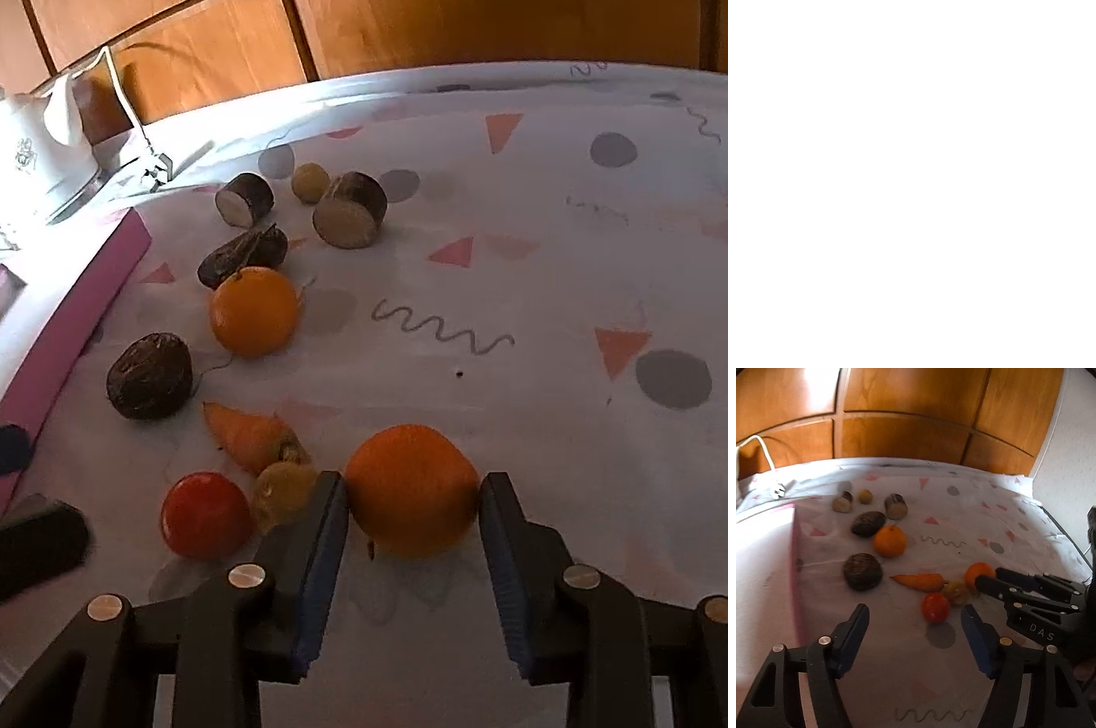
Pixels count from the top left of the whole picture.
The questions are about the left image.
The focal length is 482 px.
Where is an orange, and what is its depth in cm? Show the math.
Pixel: (412, 476)
Edge pixels: (362, 443), (460, 541)
Apparent size = sqrt((460 - 362)^2 + (541 - 443)^2) = 139 px
Physical size: about 3.6 cm
Depth = focal length * physical size / apparent size = 482 * 3.6 / 139 = 12.5 cm
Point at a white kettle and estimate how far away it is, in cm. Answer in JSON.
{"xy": [29, 164], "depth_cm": 36.3}
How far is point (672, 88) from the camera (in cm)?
32.4
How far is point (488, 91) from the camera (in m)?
0.373
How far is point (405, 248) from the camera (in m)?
0.245
